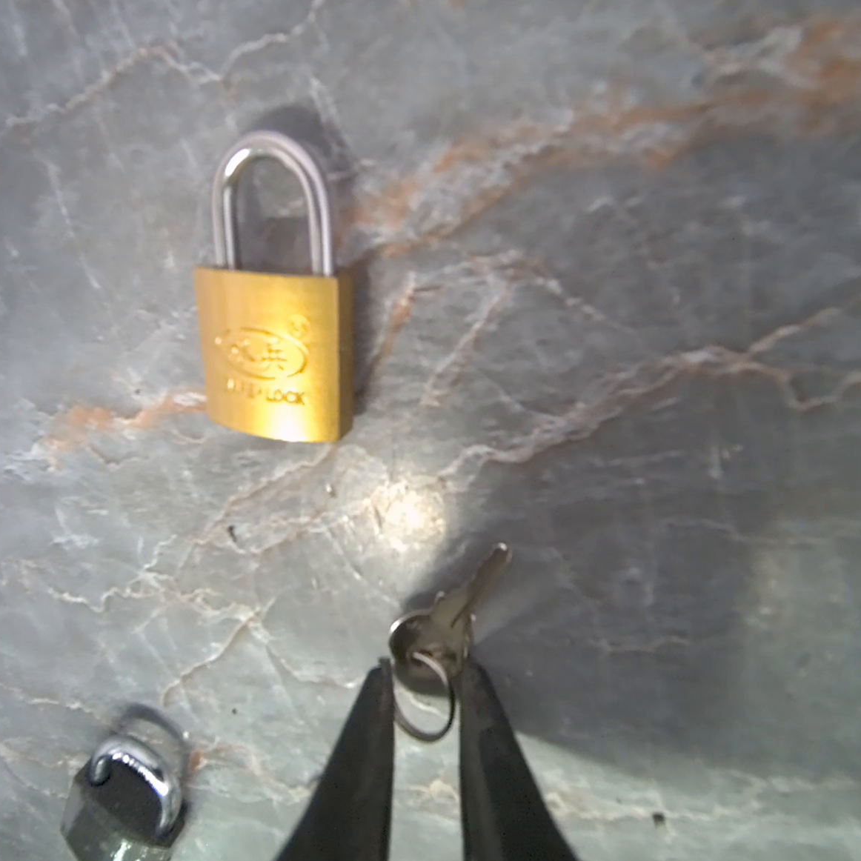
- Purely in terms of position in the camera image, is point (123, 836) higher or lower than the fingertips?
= lower
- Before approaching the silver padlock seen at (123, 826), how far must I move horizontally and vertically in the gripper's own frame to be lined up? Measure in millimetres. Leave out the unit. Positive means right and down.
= [-79, 63]
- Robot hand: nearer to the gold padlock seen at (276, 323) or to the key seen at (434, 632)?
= key
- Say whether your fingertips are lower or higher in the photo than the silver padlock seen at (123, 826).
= higher
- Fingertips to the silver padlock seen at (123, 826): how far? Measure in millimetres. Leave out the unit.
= 102
